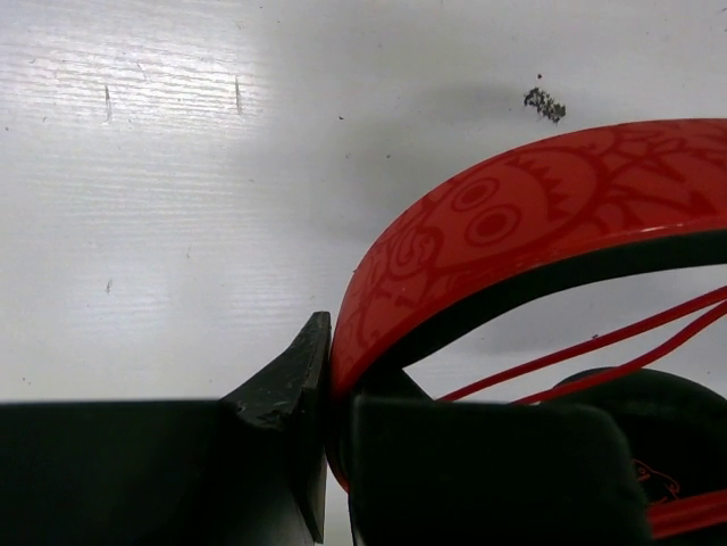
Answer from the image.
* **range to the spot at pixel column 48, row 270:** 250 mm
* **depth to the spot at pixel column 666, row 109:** 273 mm
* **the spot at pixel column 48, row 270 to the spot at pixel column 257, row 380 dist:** 226 mm
